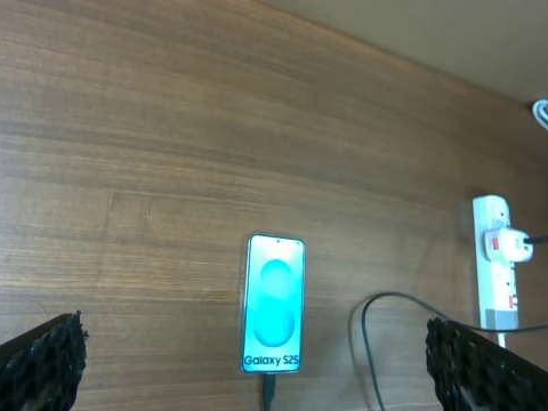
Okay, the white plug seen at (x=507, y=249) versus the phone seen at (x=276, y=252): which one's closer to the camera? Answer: the phone
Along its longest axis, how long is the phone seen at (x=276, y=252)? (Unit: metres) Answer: ~0.145 metres
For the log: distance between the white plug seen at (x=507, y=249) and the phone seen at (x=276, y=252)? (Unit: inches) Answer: ~13.7 inches
